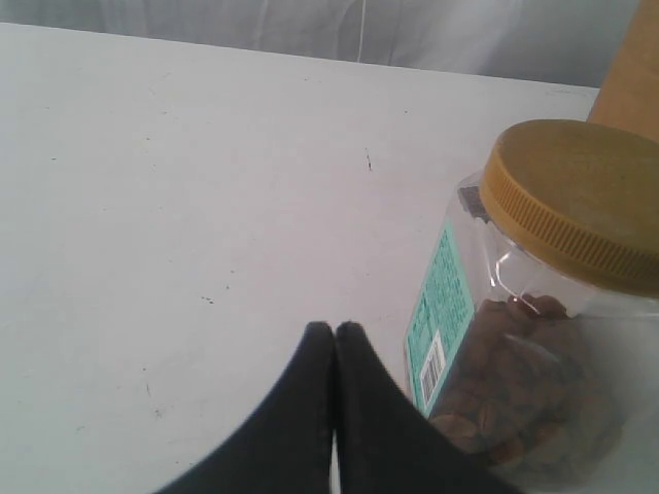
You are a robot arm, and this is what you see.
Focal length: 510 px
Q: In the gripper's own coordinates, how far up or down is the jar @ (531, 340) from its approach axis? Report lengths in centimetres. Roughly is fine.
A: 3 centimetres down.
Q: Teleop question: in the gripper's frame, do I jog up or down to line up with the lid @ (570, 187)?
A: Up.
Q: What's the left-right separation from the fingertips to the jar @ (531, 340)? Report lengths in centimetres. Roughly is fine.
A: 7 centimetres right.
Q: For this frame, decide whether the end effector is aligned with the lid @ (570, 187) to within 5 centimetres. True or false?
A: False.
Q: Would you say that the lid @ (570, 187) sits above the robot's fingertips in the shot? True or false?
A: True.
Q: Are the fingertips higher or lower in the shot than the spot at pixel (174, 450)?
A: Higher.
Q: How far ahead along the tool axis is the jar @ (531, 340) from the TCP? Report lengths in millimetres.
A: About 60 millimetres.
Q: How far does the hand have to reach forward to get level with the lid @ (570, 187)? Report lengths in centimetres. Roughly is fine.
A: About 7 centimetres.
